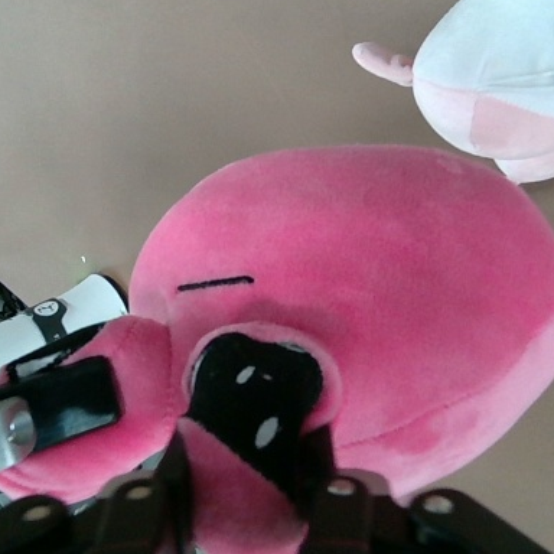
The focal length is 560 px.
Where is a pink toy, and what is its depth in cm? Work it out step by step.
Position in the image: (381, 295)
Endpoints: (200, 544), (449, 155)
Apparent size = sqrt((449 - 200)^2 + (544 - 155)^2) = 462 px
Real size: about 13.5 cm
Depth = focal length * real size / apparent size = 560 * 13.5 / 462 = 16.4 cm
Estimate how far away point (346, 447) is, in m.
0.152
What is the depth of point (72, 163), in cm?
94.0
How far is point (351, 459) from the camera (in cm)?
15.3
